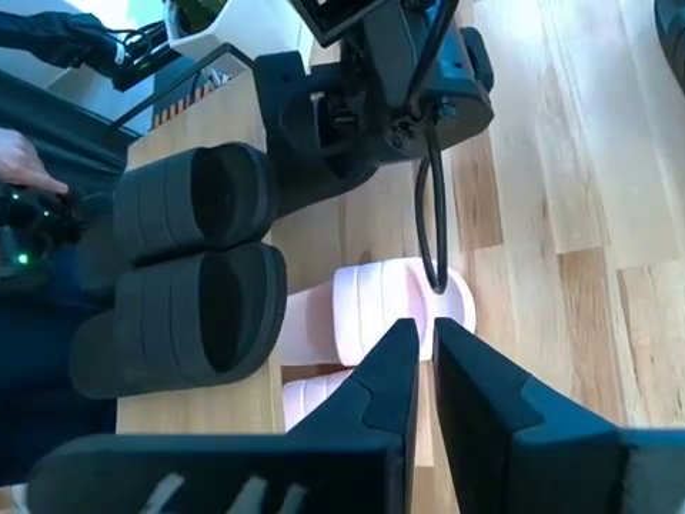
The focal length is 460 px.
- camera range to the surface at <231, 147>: 15.3 inches
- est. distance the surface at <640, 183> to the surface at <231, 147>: 13.4 inches
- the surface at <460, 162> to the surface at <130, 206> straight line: 12.1 inches
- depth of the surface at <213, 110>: 18.7 inches
